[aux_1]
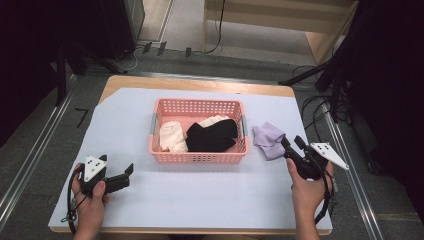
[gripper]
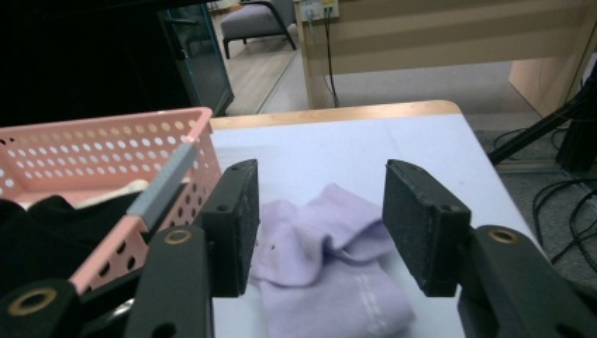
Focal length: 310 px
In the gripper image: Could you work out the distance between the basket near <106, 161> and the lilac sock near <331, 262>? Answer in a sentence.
Measured point to point, the basket near <106, 161> and the lilac sock near <331, 262> are 11 inches apart.

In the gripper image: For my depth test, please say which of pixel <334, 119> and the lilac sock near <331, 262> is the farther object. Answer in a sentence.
Between pixel <334, 119> and the lilac sock near <331, 262>, the greater distance from the camera belongs to pixel <334, 119>.

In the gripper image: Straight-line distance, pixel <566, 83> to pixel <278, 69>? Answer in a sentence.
The distance from pixel <566, 83> to pixel <278, 69> is 80 inches.

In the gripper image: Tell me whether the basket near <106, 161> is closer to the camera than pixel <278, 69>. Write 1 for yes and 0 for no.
1

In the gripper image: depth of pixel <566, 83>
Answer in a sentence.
Pixel <566, 83> appears at a camera distance of 51 inches.

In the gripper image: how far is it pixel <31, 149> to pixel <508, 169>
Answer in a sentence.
The distance separating pixel <31, 149> and pixel <508, 169> is roughly 57 inches.

